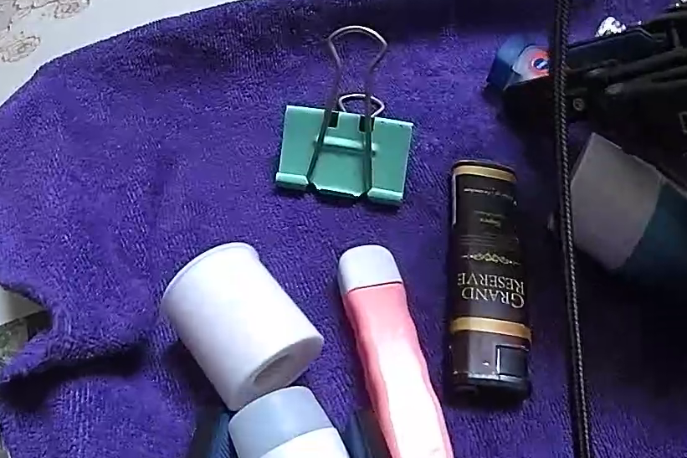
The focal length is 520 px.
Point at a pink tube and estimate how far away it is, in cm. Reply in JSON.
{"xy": [408, 411], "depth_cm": 11.8}
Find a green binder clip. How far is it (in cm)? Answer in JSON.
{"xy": [338, 151], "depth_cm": 15.8}
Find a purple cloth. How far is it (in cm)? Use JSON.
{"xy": [134, 154], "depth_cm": 16.3}
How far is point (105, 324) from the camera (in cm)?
11.1
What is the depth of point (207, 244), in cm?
15.8
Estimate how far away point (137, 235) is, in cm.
14.6
